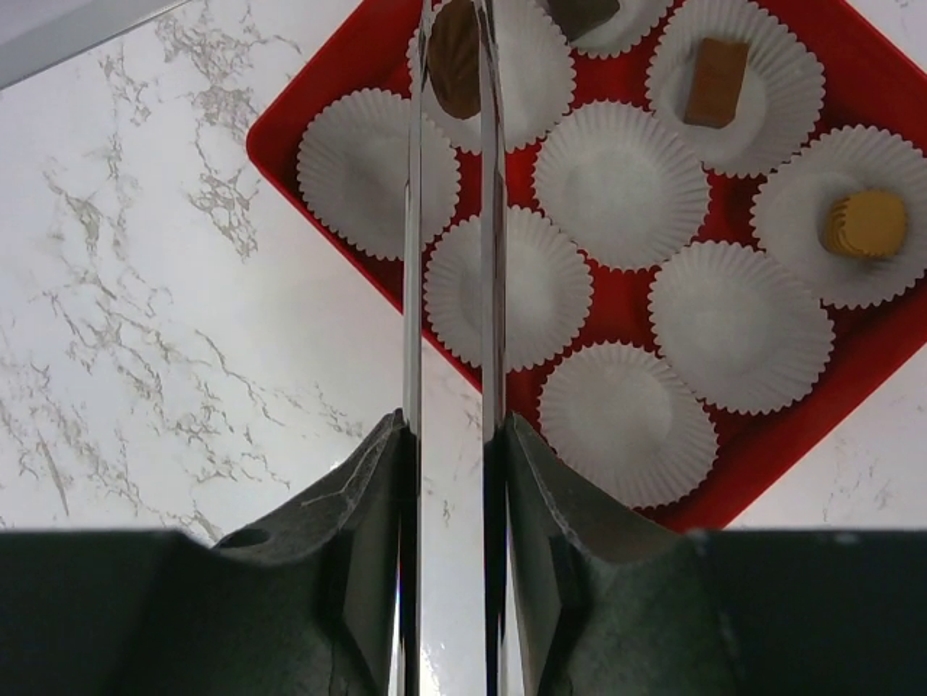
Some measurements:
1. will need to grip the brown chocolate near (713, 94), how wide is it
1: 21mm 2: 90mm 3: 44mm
1
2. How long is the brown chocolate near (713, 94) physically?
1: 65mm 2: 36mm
2
